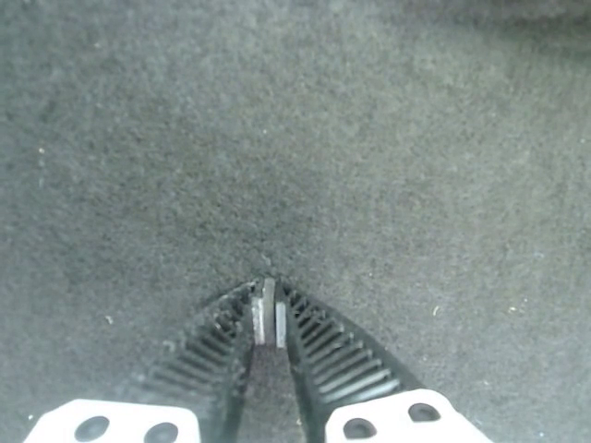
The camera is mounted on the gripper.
Input: Depth reading at the point at (175, 299)?
[A] 13 cm [B] 21 cm
Output: A
Input: What distance separates the point at (91, 210) from the camera?
[A] 13 cm [B] 44 cm [C] 24 cm [D] 81 cm
Output: A
Input: Find the distance between the point at (91, 210) and the point at (175, 299).
[A] 7 cm [B] 2 cm [C] 13 cm [D] 4 cm
Output: D
Input: What distance is the point at (221, 29) from the camera at?
[A] 11 cm [B] 6 cm
Output: A
Input: i need the depth for the point at (159, 59)
[A] 12 cm [B] 8 cm
Output: A
Input: i need the depth for the point at (403, 316)
[A] 14 cm [B] 23 cm [C] 40 cm [D] 8 cm
Output: A
Input: Give me the direct distance from the point at (403, 316) to the point at (159, 59).
[A] 3 cm [B] 11 cm [C] 5 cm
Output: B
Input: What's nearer the camera in this picture, the point at (470, 407) or the point at (105, 160)?
[A] the point at (105, 160) [B] the point at (470, 407)
Output: A
